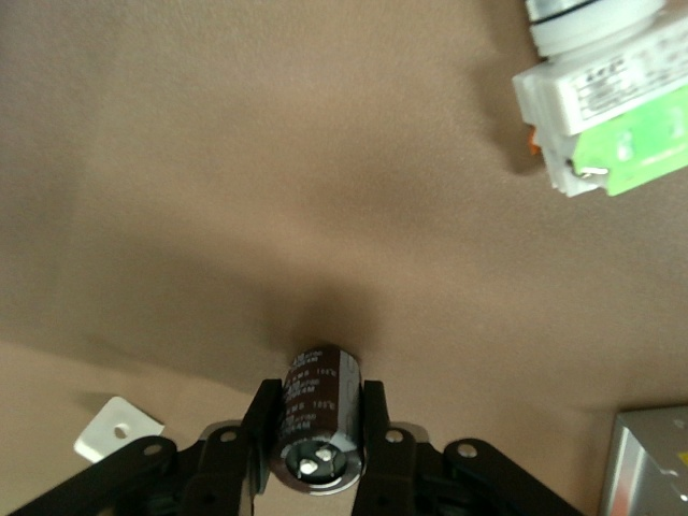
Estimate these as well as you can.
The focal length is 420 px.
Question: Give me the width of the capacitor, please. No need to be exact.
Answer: The width across the capacitor works out to 25 mm.

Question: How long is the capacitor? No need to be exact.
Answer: Measured along its longest side, the capacitor is about 48 mm.

